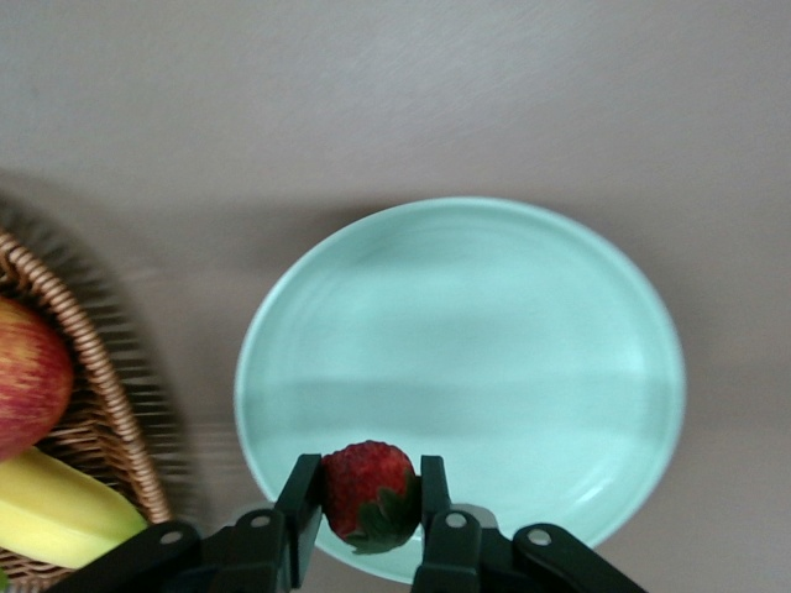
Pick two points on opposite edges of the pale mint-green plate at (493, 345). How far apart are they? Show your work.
Actual size ≈ 18.9 cm
Edges: (248, 330), (684, 394)
Size in pixels = √((684 − 248)² + (394 − 330)²) = 441 px
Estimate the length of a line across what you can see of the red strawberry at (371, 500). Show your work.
Actual size ≈ 3.2 cm
Edges: (370, 441), (373, 552)
Size in pixels = √((373 − 370)² + (552 − 441)²) = 111 px
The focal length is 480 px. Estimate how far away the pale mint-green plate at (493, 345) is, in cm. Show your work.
Distance = focal length × actual size ÷ size in pixels = 480 × 18.9 ÷ 441 = 20.6 cm
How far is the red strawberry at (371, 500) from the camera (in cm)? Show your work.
Distance = focal length × actual size ÷ size in pixels = 480 × 3.2 ÷ 111 = 13.8 cm
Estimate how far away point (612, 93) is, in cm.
19.4
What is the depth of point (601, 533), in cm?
23.0
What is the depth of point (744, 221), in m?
0.208
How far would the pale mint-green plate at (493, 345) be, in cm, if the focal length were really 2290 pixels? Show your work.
Distance = focal length × actual size ÷ size in pixels = 2290 × 18.9 ÷ 441 = 98.1 cm
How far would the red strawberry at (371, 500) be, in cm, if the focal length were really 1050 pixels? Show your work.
Distance = focal length × actual size ÷ size in pixels = 1050 × 3.2 ÷ 111 = 30.3 cm
